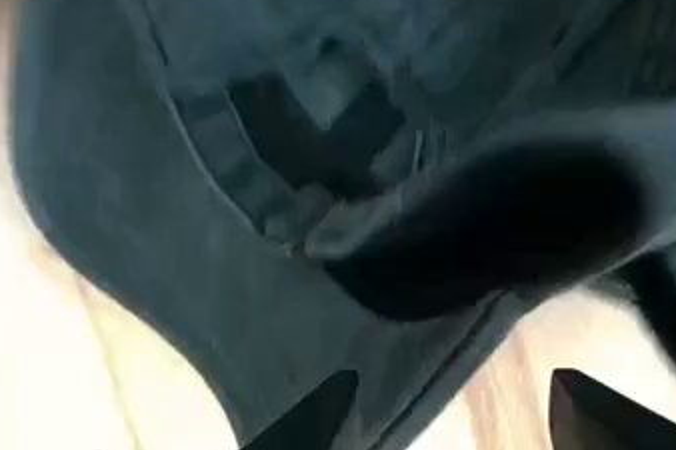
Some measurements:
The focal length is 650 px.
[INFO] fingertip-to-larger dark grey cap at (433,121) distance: 4.7 in
